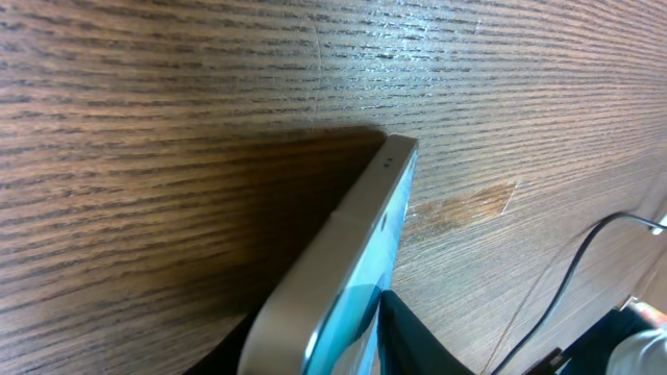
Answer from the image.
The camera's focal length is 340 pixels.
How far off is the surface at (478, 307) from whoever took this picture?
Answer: Roughly 20.2 centimetres
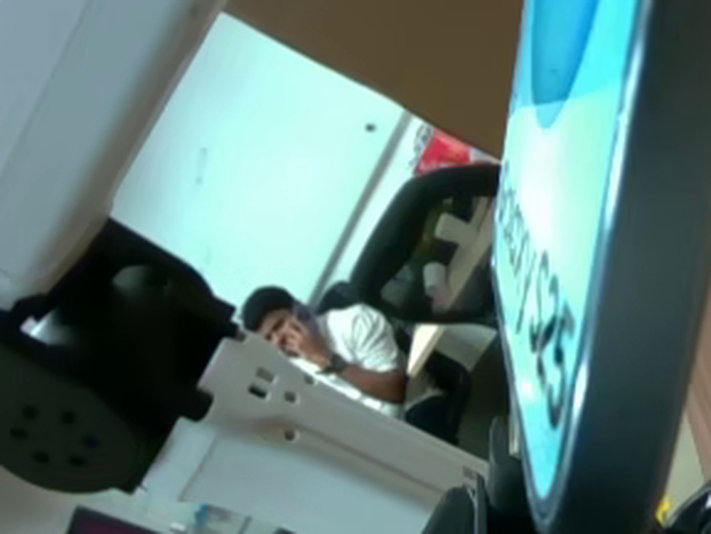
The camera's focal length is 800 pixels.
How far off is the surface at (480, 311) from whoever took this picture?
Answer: Roughly 182.7 centimetres
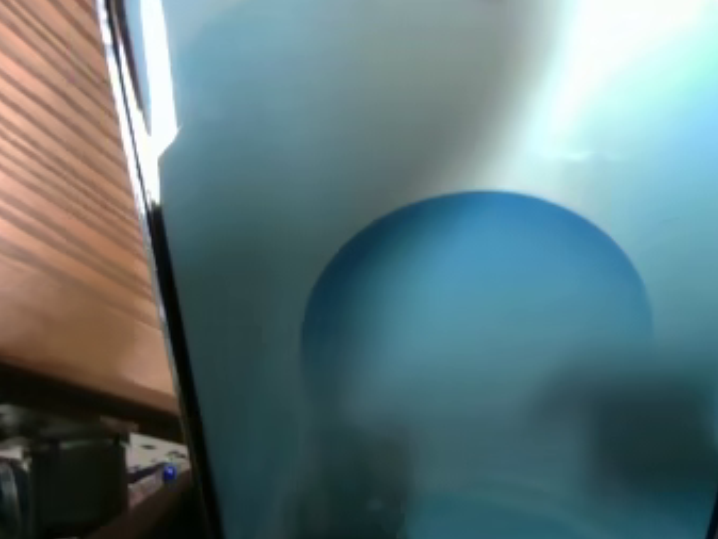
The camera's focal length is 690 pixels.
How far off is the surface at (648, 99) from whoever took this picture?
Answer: Roughly 6.1 centimetres
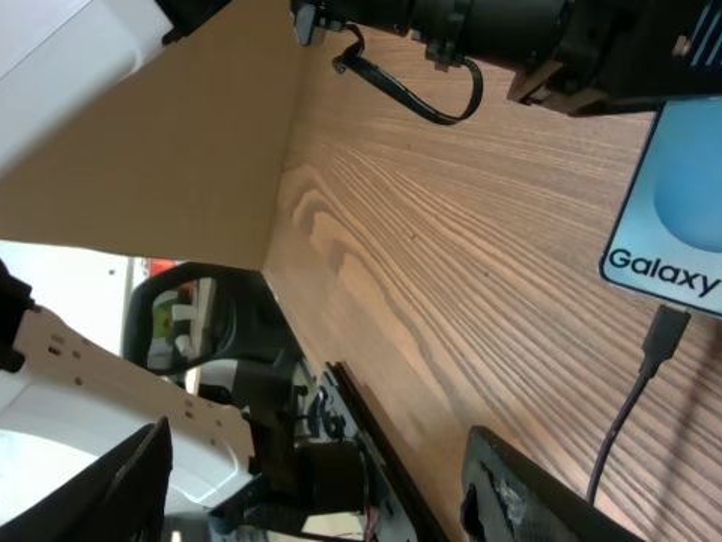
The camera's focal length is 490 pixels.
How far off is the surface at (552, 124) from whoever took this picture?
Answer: Roughly 32.7 centimetres
